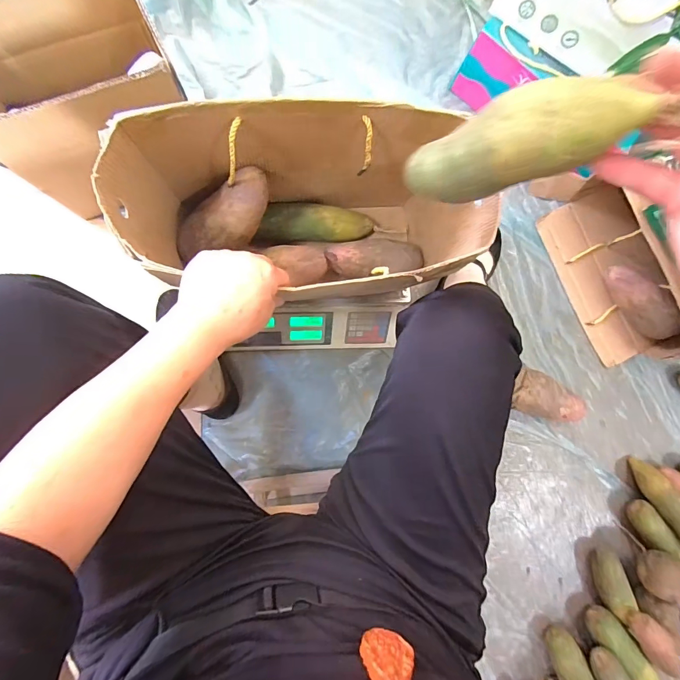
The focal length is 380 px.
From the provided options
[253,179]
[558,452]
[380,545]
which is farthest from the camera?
[558,452]

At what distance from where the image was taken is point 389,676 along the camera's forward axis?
225 mm

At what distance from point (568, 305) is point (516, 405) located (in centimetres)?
25.8

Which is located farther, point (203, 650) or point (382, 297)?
point (382, 297)

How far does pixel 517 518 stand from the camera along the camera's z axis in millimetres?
739

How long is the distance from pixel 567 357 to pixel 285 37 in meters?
0.878

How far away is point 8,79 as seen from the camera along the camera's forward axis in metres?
0.529

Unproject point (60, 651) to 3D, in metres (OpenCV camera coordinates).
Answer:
(-0.152, 0.169, 0.204)

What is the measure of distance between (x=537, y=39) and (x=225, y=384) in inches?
31.38

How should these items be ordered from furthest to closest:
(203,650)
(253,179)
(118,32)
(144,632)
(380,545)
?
(118,32), (253,179), (380,545), (144,632), (203,650)

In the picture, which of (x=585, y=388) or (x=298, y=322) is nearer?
(x=298, y=322)

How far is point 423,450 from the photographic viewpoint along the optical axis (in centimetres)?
34.0

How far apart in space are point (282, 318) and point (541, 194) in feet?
2.009

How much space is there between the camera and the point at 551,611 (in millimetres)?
738

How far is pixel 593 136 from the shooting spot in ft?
0.688

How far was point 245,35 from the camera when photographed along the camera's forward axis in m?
0.748

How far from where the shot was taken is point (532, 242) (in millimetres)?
788

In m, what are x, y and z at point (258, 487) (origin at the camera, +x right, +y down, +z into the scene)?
(-0.145, 0.262, 0.666)

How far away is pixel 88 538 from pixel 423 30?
102.1 cm

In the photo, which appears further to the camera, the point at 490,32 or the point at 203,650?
the point at 490,32

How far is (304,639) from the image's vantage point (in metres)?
0.262

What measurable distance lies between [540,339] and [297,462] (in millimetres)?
560

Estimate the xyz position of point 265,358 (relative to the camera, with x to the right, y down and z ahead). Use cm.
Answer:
(-13.7, 3.4, 69.4)
